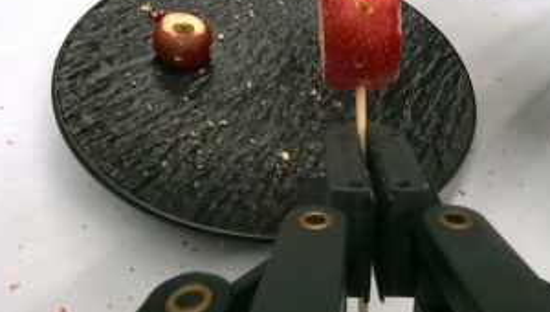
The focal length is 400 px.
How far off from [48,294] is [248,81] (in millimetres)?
125

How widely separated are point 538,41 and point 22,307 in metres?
0.340

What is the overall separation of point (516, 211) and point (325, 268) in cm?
16.5

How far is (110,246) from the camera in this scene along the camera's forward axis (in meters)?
0.163

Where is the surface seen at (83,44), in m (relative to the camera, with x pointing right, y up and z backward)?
(-0.093, 0.054, -0.202)

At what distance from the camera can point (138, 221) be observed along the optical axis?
0.559 ft

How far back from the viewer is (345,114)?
0.202 meters

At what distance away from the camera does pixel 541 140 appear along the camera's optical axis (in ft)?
0.697

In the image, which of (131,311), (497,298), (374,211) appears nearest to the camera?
(497,298)

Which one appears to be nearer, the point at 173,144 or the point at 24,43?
the point at 173,144

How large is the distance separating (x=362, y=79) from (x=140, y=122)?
12.5cm

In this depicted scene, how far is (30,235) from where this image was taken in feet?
0.540

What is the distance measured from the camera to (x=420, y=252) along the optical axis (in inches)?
2.73

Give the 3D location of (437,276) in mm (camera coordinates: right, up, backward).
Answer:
(26, -19, -62)

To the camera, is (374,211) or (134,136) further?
(134,136)

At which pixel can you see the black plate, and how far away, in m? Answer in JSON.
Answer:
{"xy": [242, 180], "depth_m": 0.168}

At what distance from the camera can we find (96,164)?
0.159m

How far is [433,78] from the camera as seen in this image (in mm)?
212
